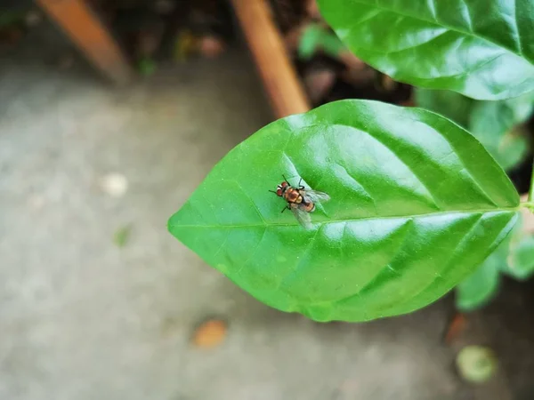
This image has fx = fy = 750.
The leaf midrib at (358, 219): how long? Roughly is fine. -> about 6 centimetres
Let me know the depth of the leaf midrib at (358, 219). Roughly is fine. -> about 13 centimetres
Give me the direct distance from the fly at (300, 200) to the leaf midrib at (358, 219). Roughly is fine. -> about 1 centimetre
